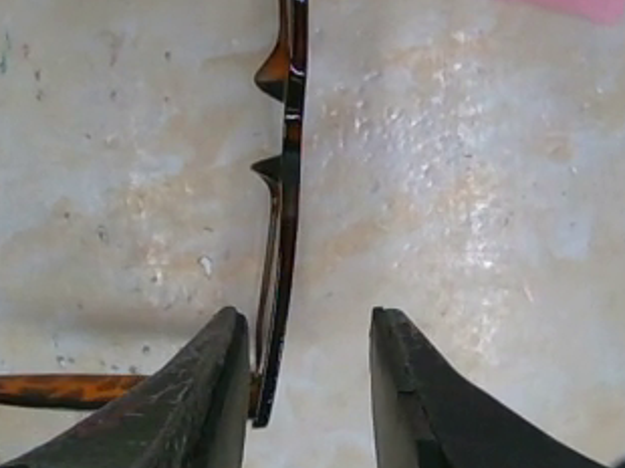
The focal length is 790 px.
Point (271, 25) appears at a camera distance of 20.7 cm.
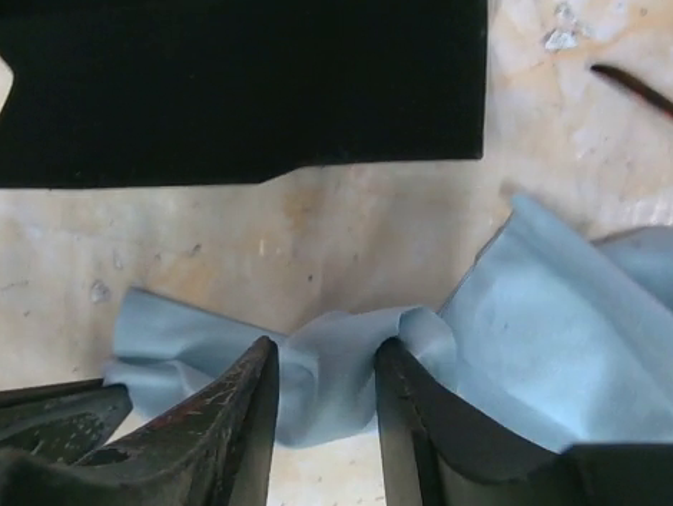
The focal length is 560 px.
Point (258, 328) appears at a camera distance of 18.7 cm.
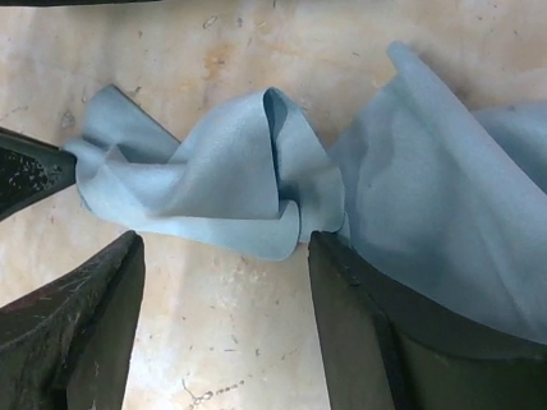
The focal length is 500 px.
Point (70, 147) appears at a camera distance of 20.3 cm.
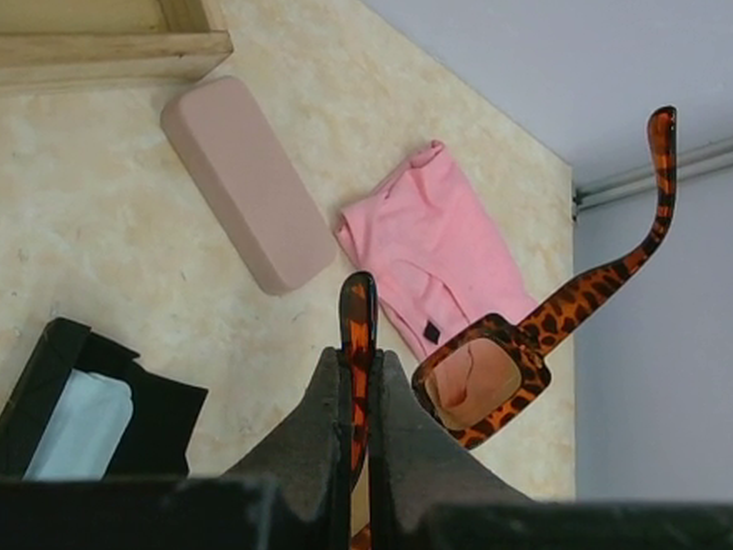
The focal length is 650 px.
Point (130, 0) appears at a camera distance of 46.5 cm.
